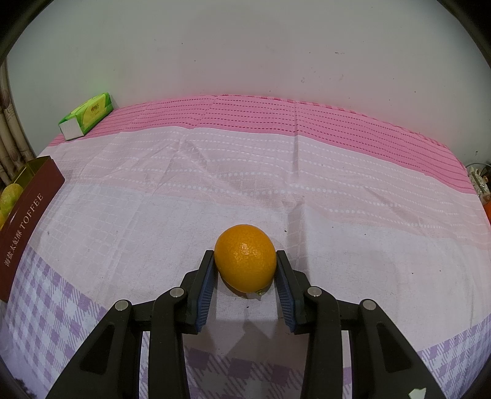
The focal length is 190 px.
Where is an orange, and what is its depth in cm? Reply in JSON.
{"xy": [245, 260], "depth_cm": 9.7}
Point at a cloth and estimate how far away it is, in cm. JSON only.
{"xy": [337, 199], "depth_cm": 15.8}
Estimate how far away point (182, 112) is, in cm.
29.0
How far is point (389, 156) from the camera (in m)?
0.214
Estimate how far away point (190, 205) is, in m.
0.156
